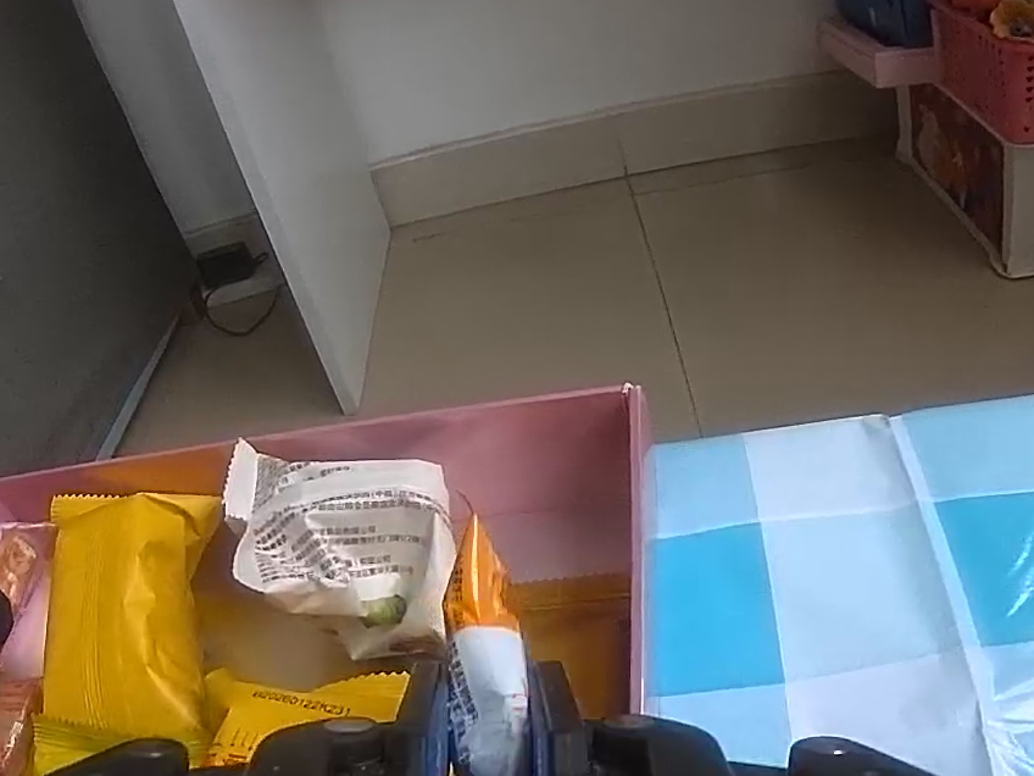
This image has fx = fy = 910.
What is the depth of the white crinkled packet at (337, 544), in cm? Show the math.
Physical size ≈ 4.6 cm
Edge pixels: (329, 625), (346, 461)
Apparent size = √((346 - 329)² + (625 - 461)²) = 165 px
Distance from the camera = focal length · physical size / apparent size = 910 · 4.6 / 165 = 25.4 cm
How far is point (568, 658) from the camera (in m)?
0.232
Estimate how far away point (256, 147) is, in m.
0.734
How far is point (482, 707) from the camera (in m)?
0.126
